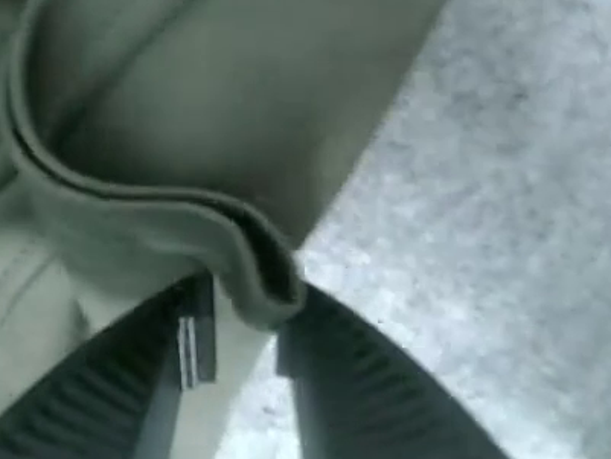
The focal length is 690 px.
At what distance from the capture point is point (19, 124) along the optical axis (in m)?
0.104

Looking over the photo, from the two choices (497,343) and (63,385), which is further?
(497,343)

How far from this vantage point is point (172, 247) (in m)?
0.126

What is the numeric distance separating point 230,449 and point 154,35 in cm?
11.3

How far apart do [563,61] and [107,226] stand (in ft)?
0.311

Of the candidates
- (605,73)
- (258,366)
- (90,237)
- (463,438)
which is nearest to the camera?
(463,438)

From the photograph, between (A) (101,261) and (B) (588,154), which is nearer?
(A) (101,261)

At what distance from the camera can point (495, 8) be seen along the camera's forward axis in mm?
131

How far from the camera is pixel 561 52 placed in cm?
13.9

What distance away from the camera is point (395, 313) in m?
0.167

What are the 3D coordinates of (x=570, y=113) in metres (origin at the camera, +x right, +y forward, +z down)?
(0.055, 0.147, -0.024)

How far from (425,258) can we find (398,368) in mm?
58

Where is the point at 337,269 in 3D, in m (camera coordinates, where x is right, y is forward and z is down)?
(0.007, 0.156, 0.009)

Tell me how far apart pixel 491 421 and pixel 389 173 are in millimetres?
85

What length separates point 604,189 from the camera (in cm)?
16.0

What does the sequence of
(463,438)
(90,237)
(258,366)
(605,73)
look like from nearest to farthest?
(463,438), (90,237), (605,73), (258,366)

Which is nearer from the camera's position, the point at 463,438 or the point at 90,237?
the point at 463,438

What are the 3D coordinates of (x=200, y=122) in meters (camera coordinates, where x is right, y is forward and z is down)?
(-0.018, 0.117, -0.018)

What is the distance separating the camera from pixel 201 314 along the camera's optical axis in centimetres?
12.1

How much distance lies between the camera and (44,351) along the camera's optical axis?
12.4cm

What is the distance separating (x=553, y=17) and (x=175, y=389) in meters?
0.099

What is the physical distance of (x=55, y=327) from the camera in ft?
0.406
